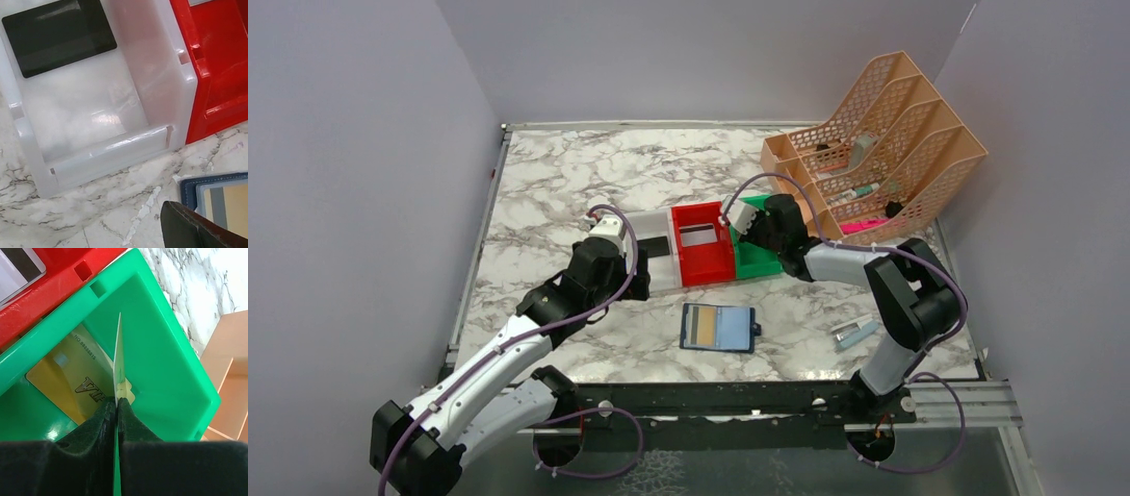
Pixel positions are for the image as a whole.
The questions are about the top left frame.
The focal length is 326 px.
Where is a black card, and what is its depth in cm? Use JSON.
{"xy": [60, 33], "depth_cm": 27.0}
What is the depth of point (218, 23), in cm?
29.4
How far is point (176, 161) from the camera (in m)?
0.29
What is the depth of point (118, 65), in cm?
27.8
